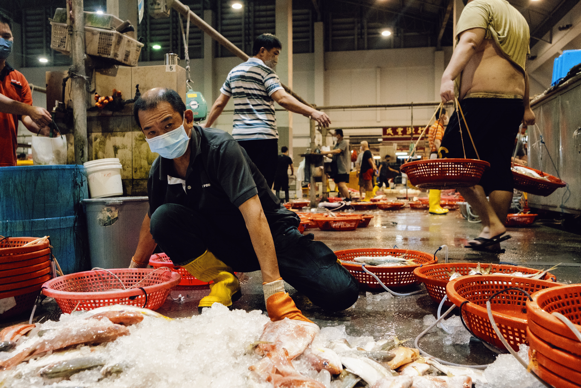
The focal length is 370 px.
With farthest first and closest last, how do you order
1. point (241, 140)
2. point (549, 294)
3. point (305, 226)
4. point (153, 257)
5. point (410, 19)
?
1. point (410, 19)
2. point (305, 226)
3. point (241, 140)
4. point (153, 257)
5. point (549, 294)

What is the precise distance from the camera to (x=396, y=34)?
19656mm

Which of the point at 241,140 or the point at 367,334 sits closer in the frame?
the point at 367,334

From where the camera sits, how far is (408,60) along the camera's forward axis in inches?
762

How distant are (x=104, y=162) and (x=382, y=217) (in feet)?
17.5

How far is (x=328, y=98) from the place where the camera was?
65.0 feet

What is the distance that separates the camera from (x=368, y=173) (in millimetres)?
12094

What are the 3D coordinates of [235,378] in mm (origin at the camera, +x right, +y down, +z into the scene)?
(-162, 536, 1073)

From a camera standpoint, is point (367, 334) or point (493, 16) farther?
point (493, 16)

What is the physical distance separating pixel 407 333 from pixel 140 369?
112cm

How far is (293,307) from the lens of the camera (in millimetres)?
1590

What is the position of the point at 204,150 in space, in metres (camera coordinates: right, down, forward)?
(-0.44, -0.22, 1.88)

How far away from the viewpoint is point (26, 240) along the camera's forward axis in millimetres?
2232

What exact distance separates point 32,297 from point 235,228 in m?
1.14

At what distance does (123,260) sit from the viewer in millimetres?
2809

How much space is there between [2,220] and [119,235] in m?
0.72

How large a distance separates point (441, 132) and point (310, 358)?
16.9ft

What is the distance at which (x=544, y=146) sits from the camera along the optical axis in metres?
5.40

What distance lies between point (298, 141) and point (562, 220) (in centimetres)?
1487

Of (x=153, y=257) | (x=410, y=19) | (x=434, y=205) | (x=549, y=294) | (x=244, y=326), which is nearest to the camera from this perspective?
(x=549, y=294)

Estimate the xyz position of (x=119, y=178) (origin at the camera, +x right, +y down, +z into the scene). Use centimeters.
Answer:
(-149, -14, 322)

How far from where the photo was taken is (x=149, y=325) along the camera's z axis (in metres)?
1.30

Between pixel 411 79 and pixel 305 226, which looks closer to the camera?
pixel 305 226
